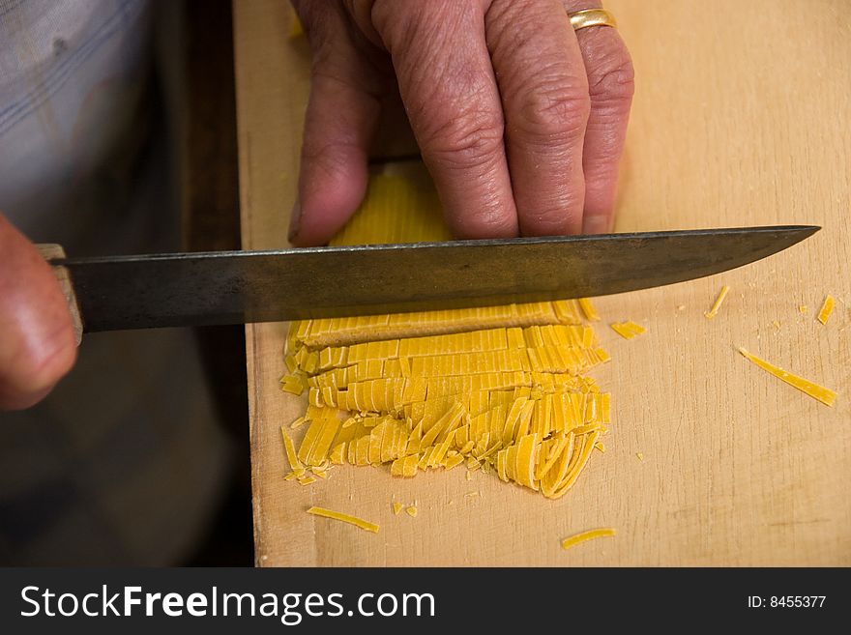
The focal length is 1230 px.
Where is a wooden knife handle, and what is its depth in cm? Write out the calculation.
Location: (65, 285)
Endpoints: (49, 245), (81, 339)
Span in pixels = √((81 − 49)² + (339 − 245)²) = 99 px
True span ≈ 2.8 cm
Distance = focal length × true span / span in pixels = 1230 × 2.8 / 99 = 34.8 cm
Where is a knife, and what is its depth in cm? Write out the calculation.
Location: (396, 277)
Endpoints: (71, 295), (813, 231)
Span in pixels = √((813 − 71)² + (295 − 231)²) = 745 px
True span ≈ 22.5 cm
Distance = focal length × true span / span in pixels = 1230 × 22.5 / 745 = 37.1 cm
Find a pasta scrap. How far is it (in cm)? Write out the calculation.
Location: (793, 380)
Endpoints: (739, 351), (835, 400)
Span in pixels = √((835 − 739)² + (400 − 351)²) = 108 px
True span ≈ 3.3 cm
Distance = focal length × true span / span in pixels = 1230 × 3.3 / 108 = 37.6 cm
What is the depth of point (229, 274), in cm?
36.4
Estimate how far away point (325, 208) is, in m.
0.400
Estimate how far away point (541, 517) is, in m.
0.367
